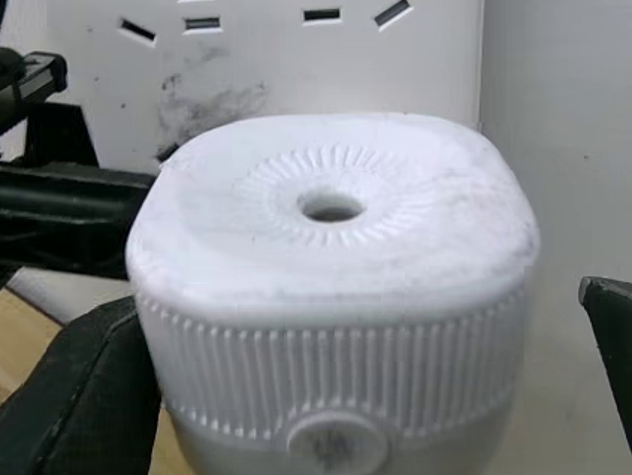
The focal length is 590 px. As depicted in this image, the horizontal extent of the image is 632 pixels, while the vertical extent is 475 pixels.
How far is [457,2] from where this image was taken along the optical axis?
0.122m

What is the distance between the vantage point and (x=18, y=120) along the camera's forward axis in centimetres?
14.4

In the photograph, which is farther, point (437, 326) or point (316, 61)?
point (316, 61)

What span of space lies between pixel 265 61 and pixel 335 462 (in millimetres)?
87

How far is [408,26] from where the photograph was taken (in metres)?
0.122

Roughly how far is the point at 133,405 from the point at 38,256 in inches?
2.26

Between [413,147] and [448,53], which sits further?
[448,53]

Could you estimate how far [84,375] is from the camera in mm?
69

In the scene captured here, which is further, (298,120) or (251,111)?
(251,111)

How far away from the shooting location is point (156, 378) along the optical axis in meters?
0.084

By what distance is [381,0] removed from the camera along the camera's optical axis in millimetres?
120

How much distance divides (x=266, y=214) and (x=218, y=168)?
0.017m

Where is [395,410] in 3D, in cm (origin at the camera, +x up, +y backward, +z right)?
(-2.1, -7.1, 1.0)

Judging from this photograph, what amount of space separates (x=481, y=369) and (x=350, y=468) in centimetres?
2.1

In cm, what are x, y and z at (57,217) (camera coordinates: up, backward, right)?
(0.4, -11.7, -5.2)

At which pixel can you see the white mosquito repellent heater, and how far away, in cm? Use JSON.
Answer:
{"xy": [330, 259], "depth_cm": 7.1}

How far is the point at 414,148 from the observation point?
9.6cm

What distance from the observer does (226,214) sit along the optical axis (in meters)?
0.082
